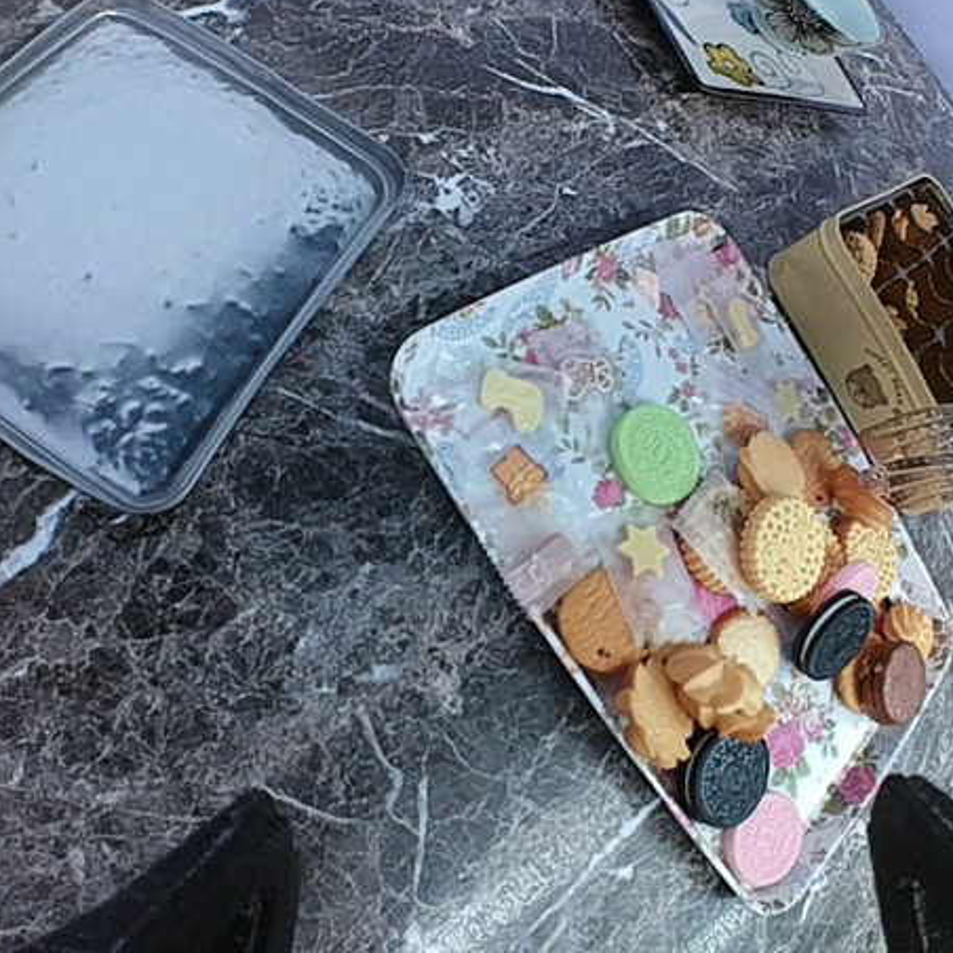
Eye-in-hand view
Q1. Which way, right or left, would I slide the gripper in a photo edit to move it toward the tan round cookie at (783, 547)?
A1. right

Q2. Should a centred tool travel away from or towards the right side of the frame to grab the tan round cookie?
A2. towards

